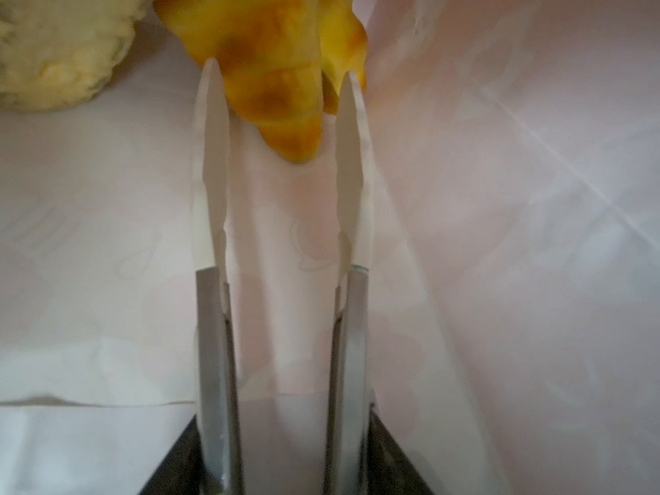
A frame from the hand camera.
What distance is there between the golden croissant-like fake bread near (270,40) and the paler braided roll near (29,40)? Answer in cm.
10.1cm

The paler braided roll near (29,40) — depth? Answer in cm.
10.7cm

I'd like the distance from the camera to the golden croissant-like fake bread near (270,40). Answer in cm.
14.0cm

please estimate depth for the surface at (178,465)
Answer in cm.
6.1cm

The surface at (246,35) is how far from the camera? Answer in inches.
5.4in

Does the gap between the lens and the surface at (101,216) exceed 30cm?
no

